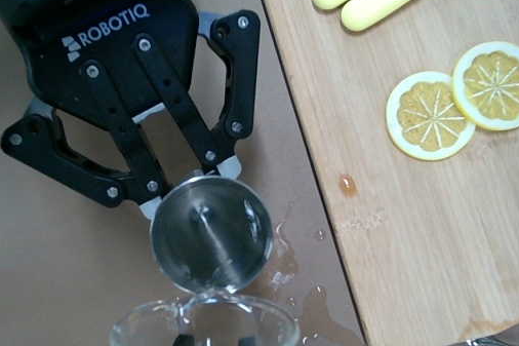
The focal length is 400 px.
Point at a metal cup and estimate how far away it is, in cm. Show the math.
Location: (211, 226)
Opposite edges: (151, 235), (272, 232)
Size in the image = √((272 − 151)² + (235 − 232)²) = 121 px
Physical size ≈ 4.7 cm
Depth = focal length × physical size / size in the image = 400 × 4.7 / 121 = 15.5 cm
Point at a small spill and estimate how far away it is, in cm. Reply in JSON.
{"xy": [346, 183], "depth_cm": 27.0}
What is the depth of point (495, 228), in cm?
25.7
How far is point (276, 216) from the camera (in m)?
0.294
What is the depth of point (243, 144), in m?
0.300
